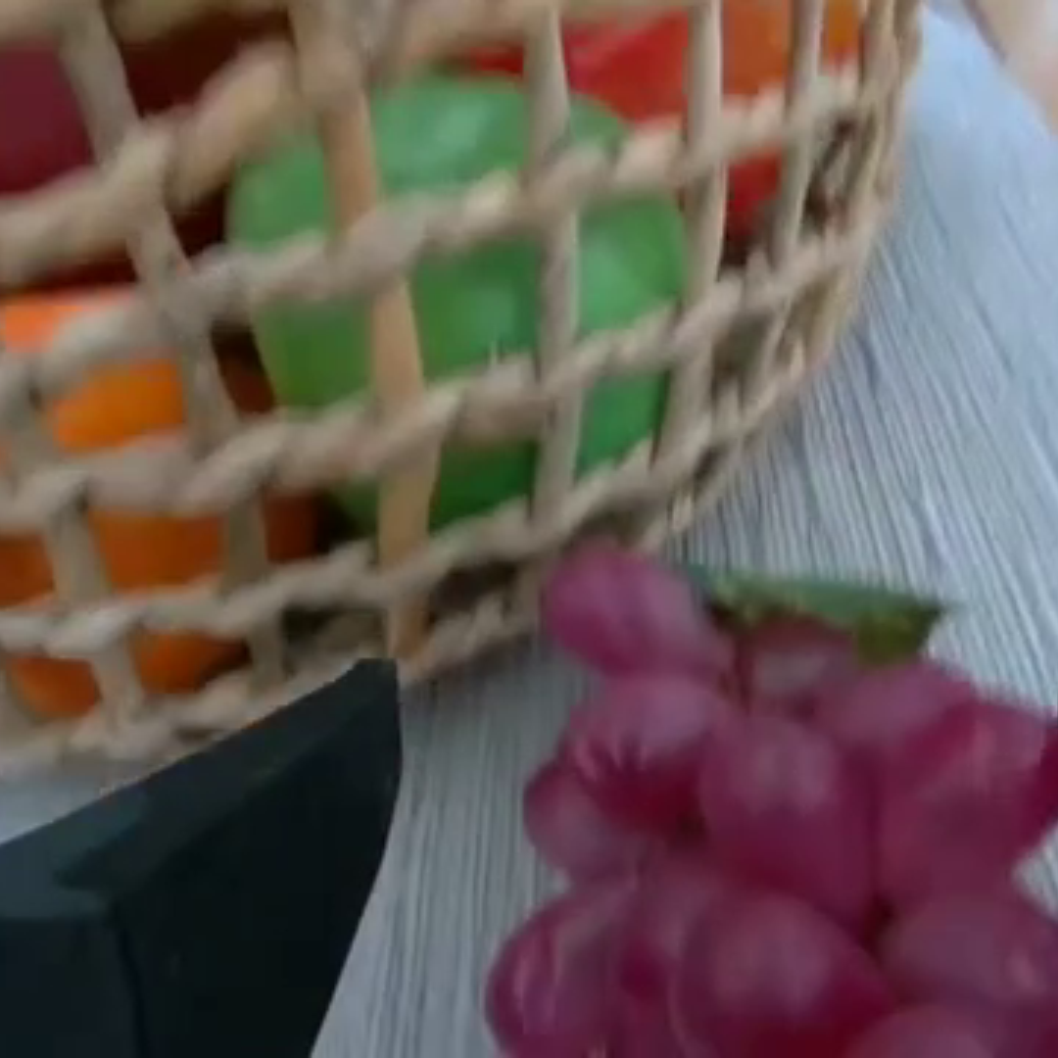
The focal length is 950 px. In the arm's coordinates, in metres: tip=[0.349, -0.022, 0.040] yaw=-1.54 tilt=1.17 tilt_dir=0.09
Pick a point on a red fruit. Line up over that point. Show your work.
Red fruit: pixel (777, 988)
Where the gripper would land: (749, 702)
Gap right in the picture ~ 0.000 m
Gap up in the picture ~ -0.032 m
Picture right, in the arm's axes = (cos(yaw), sin(yaw)) = (cos(-1.54), sin(-1.54)) = (0.031, -1.000)
Picture up, in the arm's axes = (-sin(yaw), cos(yaw)) = (1.000, 0.031)
Move = gap right * picture right + gap up * picture up = 0.000 * (0.031, -1.000) + (-0.032) * (1.000, 0.031) = (-0.032, -0.001) m
New position = tip + move = (0.349, -0.022) + (-0.032, -0.001) = (0.317, -0.023) m
Distance to move = sqrt((-0.032)**2 + (-0.001)**2) = 0.032 m
Lined up before moving (within 0.02 m)? 0.032 >= 0.02, so no
